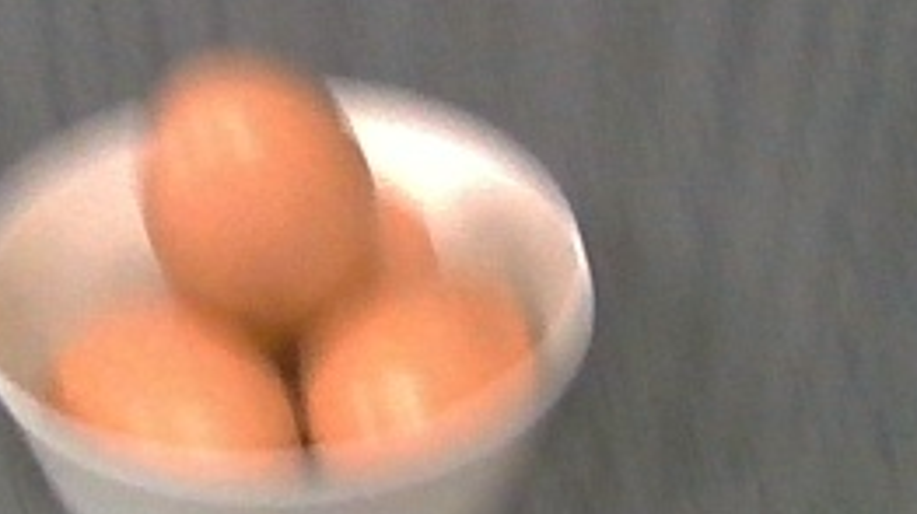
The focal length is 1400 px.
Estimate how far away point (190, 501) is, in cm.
23.1
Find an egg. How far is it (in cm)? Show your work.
Position in the image: (253, 166)
Endpoints: (153, 247), (353, 138)
Apparent span = sqrt((353 - 153)^2 + (247 - 138)^2) = 228 px
Actual span ≈ 4.2 cm
Distance from the camera = focal length * actual span / apparent span = 1400 * 4.2 / 228 = 25.8 cm
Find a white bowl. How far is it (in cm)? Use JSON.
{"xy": [50, 246], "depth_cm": 28.9}
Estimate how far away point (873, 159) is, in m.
0.380
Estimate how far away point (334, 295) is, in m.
0.266
